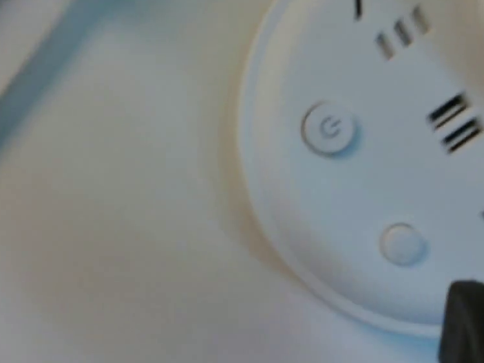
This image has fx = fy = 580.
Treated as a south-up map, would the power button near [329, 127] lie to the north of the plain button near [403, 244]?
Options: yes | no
no

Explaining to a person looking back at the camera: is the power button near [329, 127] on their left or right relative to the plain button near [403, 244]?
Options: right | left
right

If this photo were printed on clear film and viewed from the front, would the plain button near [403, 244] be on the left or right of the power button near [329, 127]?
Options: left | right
right

